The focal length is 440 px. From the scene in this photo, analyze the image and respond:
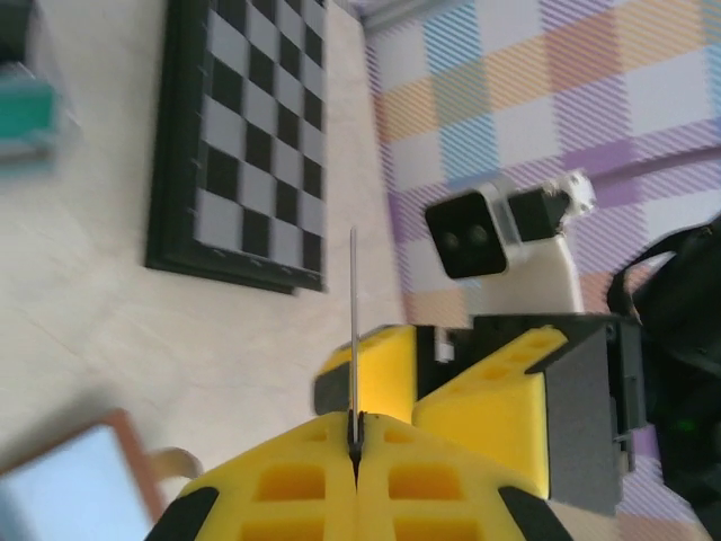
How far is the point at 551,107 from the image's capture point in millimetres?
642

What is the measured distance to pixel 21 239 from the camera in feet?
0.865

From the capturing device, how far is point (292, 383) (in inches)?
18.04

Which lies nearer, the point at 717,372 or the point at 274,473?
the point at 274,473

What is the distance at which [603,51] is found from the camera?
0.604 meters

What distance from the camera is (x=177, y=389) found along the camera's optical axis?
342 mm

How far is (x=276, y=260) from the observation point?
398mm

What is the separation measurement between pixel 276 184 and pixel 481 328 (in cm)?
26.5

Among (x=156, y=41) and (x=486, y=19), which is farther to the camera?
(x=486, y=19)

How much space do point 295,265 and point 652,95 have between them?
20.84 inches

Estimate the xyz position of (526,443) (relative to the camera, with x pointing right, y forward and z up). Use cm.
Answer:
(4.8, 12.2, -4.8)

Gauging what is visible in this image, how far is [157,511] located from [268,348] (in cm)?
17.1

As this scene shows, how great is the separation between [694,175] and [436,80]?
0.391 meters

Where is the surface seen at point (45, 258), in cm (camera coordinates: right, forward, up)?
(-19.3, 27.3, 0.8)

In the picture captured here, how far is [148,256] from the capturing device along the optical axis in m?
0.330

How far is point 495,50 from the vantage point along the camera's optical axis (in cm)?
67.4

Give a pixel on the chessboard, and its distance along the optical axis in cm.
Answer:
(242, 125), 38.1 cm

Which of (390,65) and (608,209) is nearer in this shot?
(608,209)
